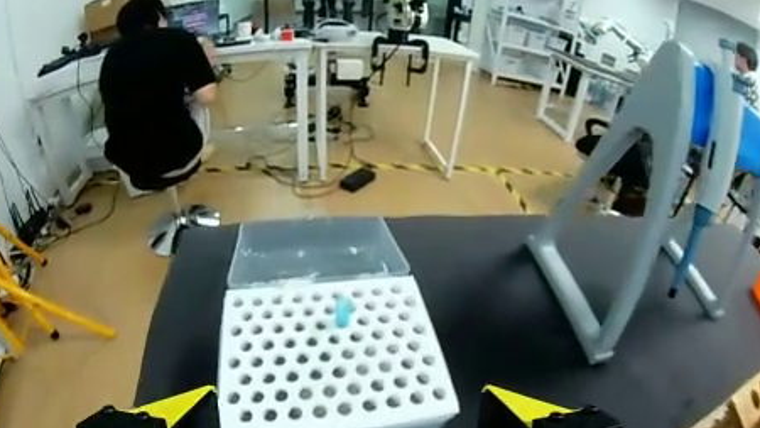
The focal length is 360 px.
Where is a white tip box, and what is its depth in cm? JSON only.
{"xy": [331, 362], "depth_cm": 19.6}
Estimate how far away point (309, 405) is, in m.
0.18
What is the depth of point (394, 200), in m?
1.78
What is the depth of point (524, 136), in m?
2.58
